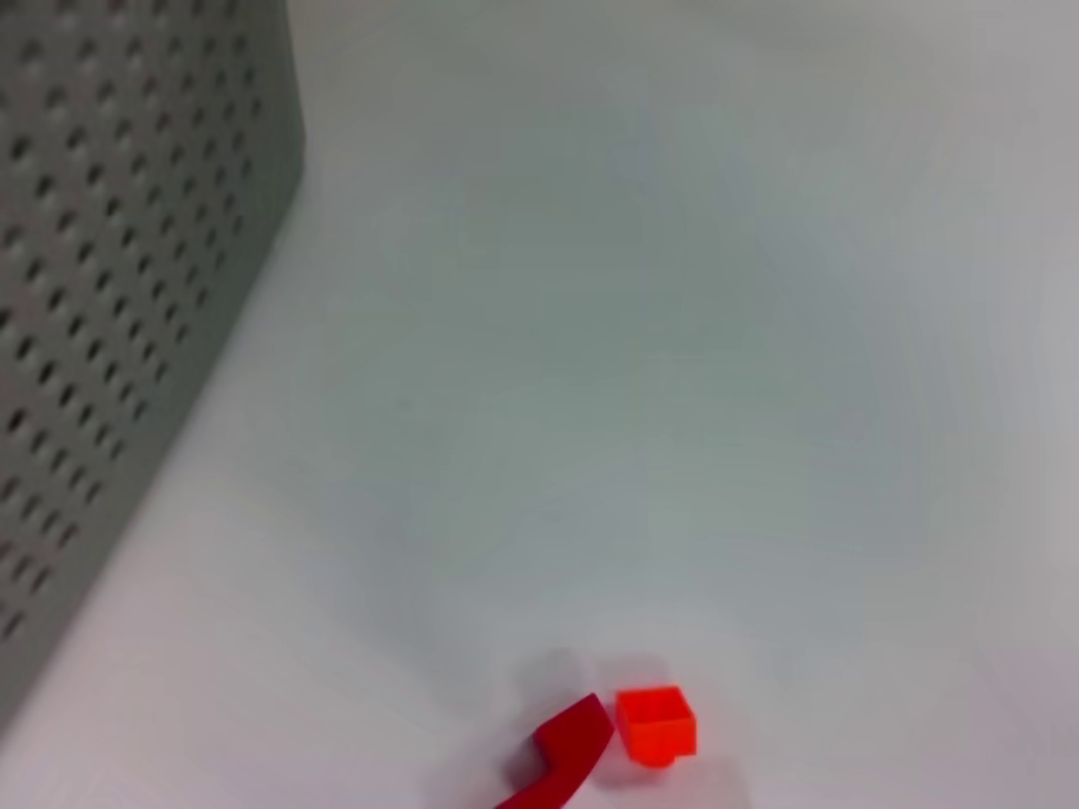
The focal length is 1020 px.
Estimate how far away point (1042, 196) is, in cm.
31.3
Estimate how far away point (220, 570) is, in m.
0.252
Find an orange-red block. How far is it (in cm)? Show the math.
Location: (658, 723)
Edges: (652, 688), (661, 766)
Size in pixels = sqrt((661 - 652)**2 + (766 - 688)**2) = 79 px
Actual size ~ 1.8 cm
Depth = focal length * actual size / size in pixels = 1020 * 1.8 / 79 = 23.2 cm
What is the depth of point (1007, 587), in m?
0.265
